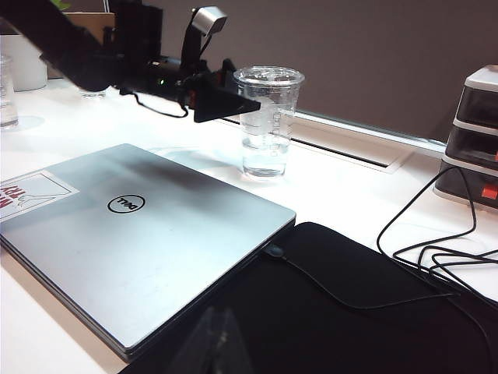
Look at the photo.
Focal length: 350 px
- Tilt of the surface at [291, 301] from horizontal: 1°
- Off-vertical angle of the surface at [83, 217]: 89°
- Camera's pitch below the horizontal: 28°
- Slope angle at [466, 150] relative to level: 83°
